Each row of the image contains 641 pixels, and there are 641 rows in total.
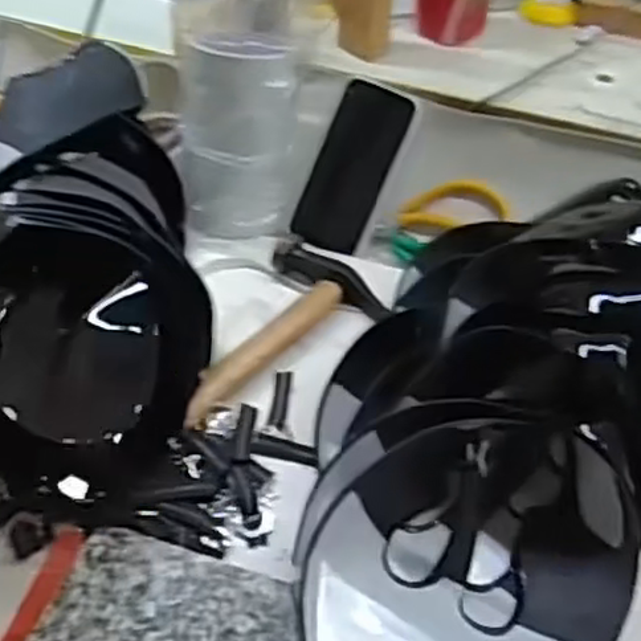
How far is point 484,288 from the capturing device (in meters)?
0.580

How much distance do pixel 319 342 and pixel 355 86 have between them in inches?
10.30

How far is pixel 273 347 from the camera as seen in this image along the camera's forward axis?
2.225ft

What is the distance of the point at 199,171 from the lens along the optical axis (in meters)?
0.761

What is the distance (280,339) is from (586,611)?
296 mm

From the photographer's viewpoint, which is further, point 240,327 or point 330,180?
point 330,180

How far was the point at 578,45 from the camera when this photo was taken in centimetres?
85.0

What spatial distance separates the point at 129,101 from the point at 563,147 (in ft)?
1.249

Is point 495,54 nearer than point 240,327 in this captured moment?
No

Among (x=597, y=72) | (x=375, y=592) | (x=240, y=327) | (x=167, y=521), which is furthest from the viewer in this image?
(x=597, y=72)

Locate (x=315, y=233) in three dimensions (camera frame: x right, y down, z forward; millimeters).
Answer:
(-4, -83, 832)

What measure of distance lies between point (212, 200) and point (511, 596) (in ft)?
1.385

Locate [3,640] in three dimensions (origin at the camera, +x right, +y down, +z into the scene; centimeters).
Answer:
(-18.8, 18.9, 52.3)

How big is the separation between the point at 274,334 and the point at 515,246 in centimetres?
20.2

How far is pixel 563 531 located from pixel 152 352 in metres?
0.291

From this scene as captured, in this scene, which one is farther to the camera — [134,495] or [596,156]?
[596,156]

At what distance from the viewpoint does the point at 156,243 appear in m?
0.639

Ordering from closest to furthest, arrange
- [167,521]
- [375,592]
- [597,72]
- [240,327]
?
[375,592] < [167,521] < [240,327] < [597,72]

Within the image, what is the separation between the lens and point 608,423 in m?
0.545

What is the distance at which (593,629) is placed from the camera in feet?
1.645

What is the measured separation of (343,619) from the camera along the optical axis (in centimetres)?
48.4

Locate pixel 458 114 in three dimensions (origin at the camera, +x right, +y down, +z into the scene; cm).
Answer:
(12.3, -18.4, 77.5)

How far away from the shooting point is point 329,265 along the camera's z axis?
0.730 metres
